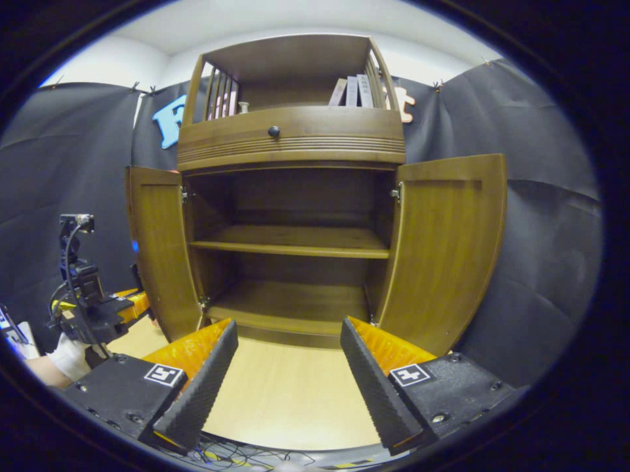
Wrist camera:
Along the viewing direction, how far away is the point at x=341, y=86?
That's 21.8in.
Say the depth of the point at x=231, y=377.
Around 16.6in.
Determine the distance from the point at x=393, y=98 to the point at x=231, y=377.
Around 36.4in, point to point.
I'd like to know which is nearer the camera: the point at x=422, y=173 or the point at x=342, y=132.
The point at x=422, y=173, it seems.
What's the depth of the point at x=393, y=98 in this frame?
14.7in or so.
